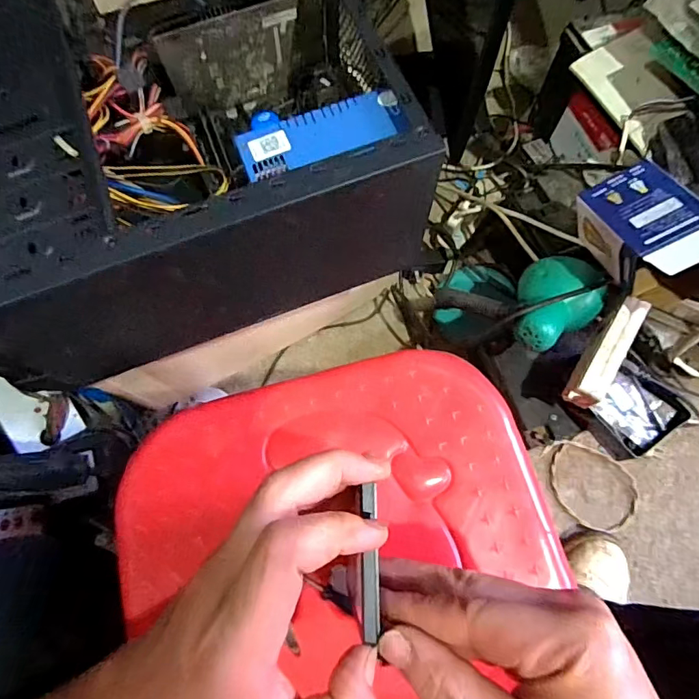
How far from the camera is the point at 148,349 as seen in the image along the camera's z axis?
44.8 cm

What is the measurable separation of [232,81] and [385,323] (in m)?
0.45

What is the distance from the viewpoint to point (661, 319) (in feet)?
2.25

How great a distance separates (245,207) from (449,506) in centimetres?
24.4

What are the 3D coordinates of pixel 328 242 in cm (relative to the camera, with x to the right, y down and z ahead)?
(-2.0, -9.2, 40.3)

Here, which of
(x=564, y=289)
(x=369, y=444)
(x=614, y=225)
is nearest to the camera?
(x=369, y=444)

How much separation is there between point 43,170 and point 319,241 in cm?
21.5

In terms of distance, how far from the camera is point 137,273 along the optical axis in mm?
327

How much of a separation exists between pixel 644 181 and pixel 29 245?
23.68 inches

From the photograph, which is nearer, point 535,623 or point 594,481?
point 535,623

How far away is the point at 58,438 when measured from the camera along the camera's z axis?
61.9 centimetres

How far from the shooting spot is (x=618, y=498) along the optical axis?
28.70 inches

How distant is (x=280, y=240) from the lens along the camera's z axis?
0.37m

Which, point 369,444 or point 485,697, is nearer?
point 485,697

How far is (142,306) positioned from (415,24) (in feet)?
3.03

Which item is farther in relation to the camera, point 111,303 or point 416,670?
point 111,303

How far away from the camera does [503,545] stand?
0.30 metres

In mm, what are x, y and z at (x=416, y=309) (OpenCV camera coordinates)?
(112, -69, 815)

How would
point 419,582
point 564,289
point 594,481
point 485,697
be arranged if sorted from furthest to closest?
point 594,481, point 564,289, point 419,582, point 485,697

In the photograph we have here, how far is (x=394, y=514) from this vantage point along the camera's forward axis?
305 millimetres

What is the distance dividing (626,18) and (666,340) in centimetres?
51.8

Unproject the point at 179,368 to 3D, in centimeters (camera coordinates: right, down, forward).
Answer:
(-24.0, 2.7, 64.8)

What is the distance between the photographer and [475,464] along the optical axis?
0.31 m
